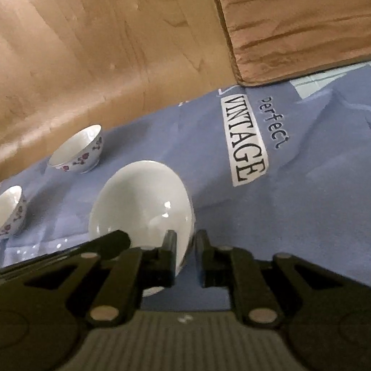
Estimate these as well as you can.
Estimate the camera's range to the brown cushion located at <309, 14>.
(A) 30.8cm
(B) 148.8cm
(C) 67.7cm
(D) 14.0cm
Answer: A
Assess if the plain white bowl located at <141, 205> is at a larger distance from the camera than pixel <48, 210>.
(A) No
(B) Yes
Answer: A
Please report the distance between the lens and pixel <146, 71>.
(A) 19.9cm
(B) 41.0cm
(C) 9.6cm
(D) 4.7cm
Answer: B
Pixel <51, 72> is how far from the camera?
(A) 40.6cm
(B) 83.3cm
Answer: A
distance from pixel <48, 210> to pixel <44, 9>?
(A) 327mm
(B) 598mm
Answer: A
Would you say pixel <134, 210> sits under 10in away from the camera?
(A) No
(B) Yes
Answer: B
